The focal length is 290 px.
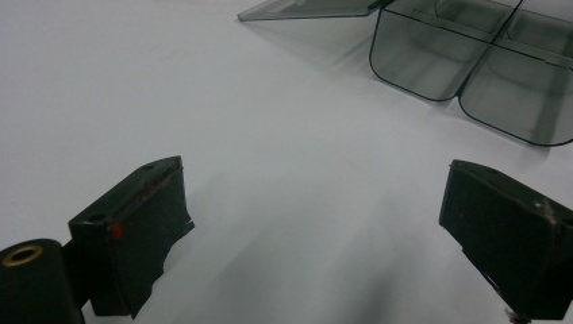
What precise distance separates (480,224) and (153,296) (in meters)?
0.112

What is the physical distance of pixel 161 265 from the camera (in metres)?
0.080

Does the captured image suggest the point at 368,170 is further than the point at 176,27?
No

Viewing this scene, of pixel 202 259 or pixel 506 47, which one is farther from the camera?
pixel 506 47

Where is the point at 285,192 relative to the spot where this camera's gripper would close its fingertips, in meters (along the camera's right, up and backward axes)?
(-0.010, -0.007, -0.027)

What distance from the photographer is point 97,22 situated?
0.248 meters

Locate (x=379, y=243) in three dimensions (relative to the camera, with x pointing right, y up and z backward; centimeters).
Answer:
(3.9, -3.5, -12.5)

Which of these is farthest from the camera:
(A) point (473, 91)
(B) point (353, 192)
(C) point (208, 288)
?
(A) point (473, 91)

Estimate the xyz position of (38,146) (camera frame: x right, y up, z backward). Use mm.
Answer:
(-133, 9, -156)

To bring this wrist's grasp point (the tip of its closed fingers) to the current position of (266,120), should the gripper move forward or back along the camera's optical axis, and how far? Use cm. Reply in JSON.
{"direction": "forward", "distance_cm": 5.9}

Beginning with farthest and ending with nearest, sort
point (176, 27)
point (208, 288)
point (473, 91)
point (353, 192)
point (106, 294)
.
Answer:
1. point (176, 27)
2. point (473, 91)
3. point (353, 192)
4. point (208, 288)
5. point (106, 294)

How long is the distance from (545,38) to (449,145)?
0.172 meters

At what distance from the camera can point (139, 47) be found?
0.223 metres

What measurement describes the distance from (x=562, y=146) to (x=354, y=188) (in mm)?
126

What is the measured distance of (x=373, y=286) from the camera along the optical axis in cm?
11.3

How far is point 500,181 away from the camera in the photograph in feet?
0.249

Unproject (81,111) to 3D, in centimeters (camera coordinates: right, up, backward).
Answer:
(-12.3, 3.1, -17.5)

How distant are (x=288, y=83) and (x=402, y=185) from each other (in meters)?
0.100

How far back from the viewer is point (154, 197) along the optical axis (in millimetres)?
77

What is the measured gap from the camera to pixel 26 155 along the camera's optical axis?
5.99 inches

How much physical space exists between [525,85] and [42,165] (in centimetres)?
24.9

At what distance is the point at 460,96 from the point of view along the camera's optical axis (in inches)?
6.83

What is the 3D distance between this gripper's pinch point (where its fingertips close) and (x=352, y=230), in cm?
3.3

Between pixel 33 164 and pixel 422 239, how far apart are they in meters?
0.192

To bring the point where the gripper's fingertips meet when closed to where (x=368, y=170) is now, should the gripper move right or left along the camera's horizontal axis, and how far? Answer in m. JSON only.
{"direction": "right", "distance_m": 0.032}

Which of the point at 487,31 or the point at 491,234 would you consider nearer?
the point at 491,234

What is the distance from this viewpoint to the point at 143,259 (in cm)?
7.2
